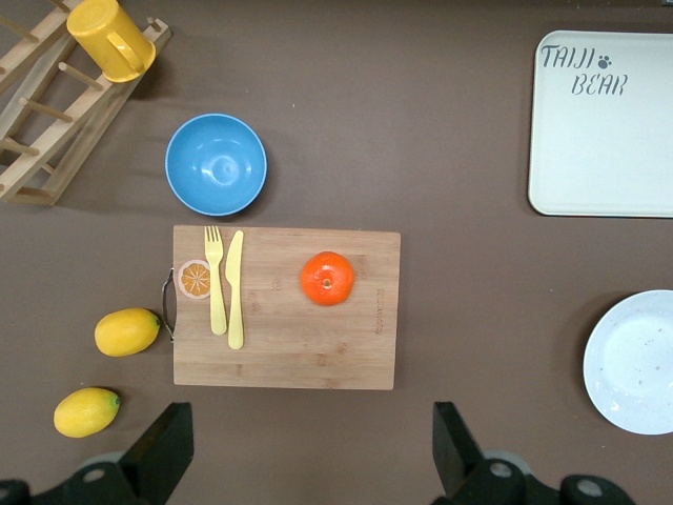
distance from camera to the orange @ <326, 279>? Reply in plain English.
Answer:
The orange @ <326, 279> appears at a camera distance of 21.5 inches.
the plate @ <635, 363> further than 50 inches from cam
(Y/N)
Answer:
N.
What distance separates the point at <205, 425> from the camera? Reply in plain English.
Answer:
The point at <205, 425> has a depth from the camera of 24.4 inches.
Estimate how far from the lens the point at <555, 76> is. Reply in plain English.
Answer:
The point at <555, 76> lies at roughly 23.6 inches from the camera.
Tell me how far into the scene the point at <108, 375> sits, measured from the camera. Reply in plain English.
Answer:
The distance from the camera to the point at <108, 375> is 24.1 inches.
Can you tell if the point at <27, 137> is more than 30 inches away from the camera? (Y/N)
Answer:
N.
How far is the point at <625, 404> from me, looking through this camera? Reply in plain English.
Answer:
From the lens, the point at <625, 404> is about 24.5 inches away.
